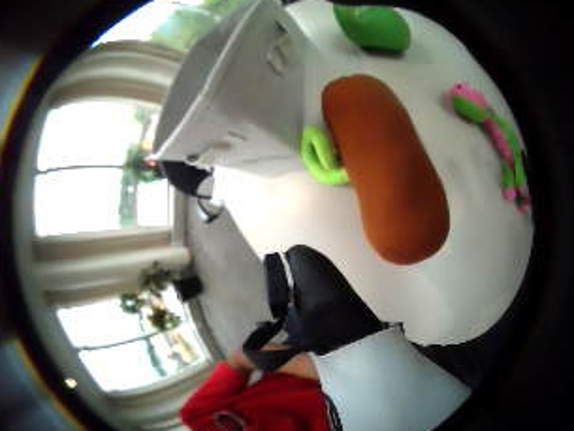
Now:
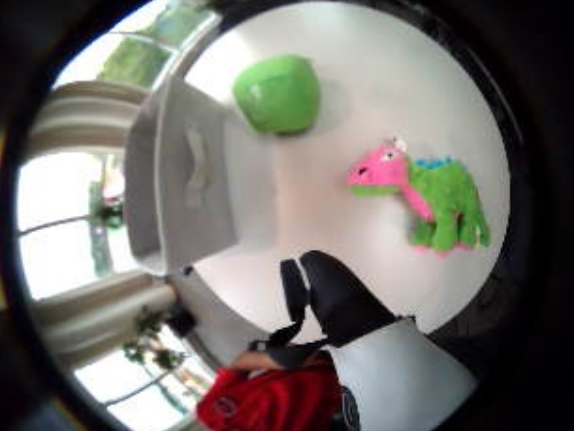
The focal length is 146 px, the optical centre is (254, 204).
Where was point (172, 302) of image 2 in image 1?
[185, 264]
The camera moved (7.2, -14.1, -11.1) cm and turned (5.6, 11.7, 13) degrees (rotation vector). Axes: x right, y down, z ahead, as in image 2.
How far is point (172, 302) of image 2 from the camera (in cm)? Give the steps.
Same point in image 1: (185, 264)
Lens distortion: too large to triangulate
Depth by eye: about 156.1 cm
